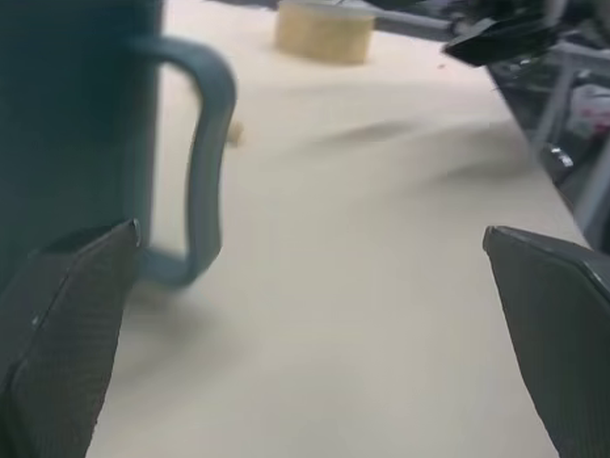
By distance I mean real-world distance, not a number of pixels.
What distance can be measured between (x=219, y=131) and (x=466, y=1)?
0.272 metres

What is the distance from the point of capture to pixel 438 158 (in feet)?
1.084

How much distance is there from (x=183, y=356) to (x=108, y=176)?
0.057m

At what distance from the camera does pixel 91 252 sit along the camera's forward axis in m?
0.077

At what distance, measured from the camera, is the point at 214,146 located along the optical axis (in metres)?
0.145

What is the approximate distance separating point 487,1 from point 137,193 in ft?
0.935

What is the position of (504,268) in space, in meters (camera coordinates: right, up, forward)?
(0.037, -0.007, 0.099)

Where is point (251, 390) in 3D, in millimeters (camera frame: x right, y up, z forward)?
(-15, -46, 148)

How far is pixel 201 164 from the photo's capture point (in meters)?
0.145

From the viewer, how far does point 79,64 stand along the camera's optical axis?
0.410 ft

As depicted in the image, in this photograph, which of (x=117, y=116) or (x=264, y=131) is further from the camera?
(x=264, y=131)

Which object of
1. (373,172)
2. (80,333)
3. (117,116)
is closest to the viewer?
(80,333)

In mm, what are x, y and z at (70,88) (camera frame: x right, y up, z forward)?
(-60, 36, 127)

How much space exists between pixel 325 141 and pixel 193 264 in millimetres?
186

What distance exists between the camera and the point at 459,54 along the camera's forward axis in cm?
35.2

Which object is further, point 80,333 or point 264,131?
point 264,131

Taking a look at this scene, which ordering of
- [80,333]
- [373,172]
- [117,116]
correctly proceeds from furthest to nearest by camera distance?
[373,172], [117,116], [80,333]

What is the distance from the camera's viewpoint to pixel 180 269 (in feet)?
0.546

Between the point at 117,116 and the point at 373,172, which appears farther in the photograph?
the point at 373,172

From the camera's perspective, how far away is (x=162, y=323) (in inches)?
6.43

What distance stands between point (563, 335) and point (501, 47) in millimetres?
314

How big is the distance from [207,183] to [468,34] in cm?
26.6

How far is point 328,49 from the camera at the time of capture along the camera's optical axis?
0.529m
